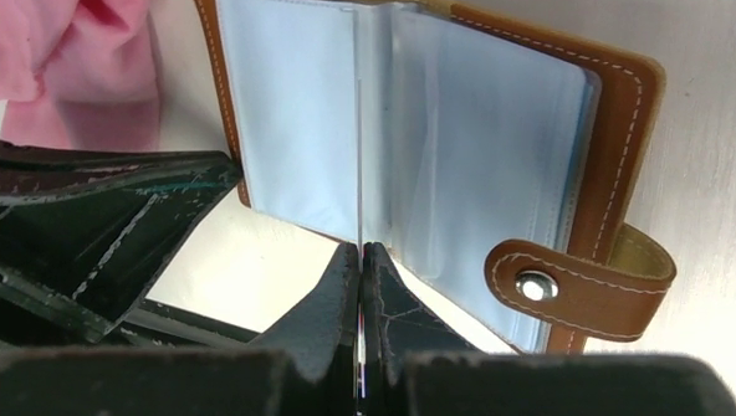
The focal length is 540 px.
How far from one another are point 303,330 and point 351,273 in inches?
1.27

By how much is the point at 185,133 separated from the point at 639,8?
0.610 feet

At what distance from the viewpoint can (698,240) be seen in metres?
0.16

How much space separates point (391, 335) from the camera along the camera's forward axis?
8.3 centimetres

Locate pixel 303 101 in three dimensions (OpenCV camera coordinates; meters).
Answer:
(-0.022, -0.037, 0.184)

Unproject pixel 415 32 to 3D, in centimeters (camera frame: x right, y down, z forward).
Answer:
(1.4, -5.2, 15.8)

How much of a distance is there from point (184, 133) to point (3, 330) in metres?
0.10

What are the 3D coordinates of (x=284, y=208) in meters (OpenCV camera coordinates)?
(-0.034, 0.000, 0.219)

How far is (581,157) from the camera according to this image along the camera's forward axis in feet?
0.48

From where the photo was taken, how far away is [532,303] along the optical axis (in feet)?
0.46

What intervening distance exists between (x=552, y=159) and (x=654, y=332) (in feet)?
0.25

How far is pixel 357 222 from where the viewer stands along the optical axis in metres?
0.20

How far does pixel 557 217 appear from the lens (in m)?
0.16

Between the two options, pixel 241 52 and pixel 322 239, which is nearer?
pixel 241 52

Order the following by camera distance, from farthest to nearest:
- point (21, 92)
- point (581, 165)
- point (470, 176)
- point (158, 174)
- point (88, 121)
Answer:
point (21, 92) → point (88, 121) → point (158, 174) → point (470, 176) → point (581, 165)

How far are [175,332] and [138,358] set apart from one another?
13.75 inches

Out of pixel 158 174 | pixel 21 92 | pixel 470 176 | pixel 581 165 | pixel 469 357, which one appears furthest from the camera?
pixel 21 92

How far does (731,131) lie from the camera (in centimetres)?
13.7

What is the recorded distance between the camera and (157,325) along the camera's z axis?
366mm

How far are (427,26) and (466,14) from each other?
1.2 cm

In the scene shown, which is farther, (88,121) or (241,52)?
(88,121)

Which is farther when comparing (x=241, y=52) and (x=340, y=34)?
(x=241, y=52)

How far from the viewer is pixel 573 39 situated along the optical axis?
13.7 cm
